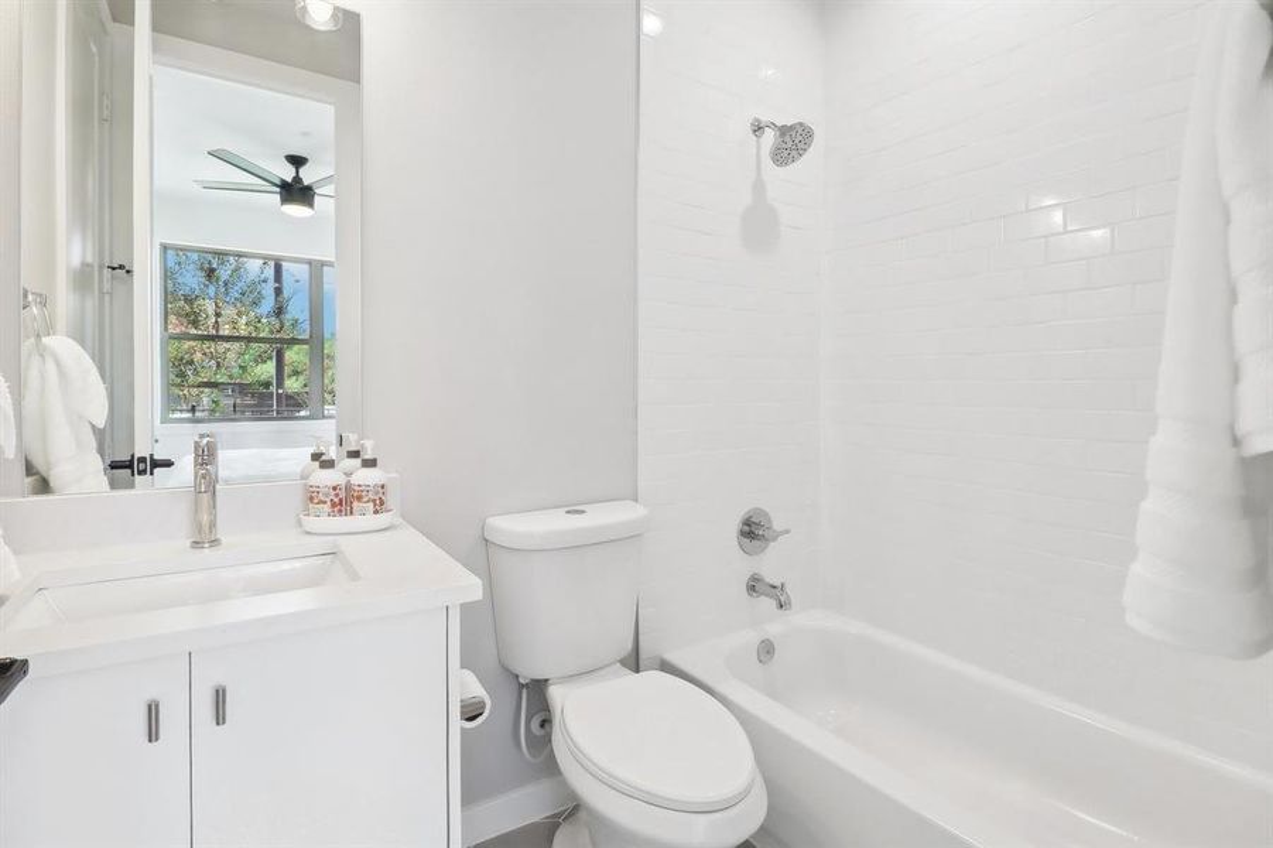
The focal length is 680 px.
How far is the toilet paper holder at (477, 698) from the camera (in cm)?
125.6
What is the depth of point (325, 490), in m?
1.473
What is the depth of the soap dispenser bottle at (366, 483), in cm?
149.2
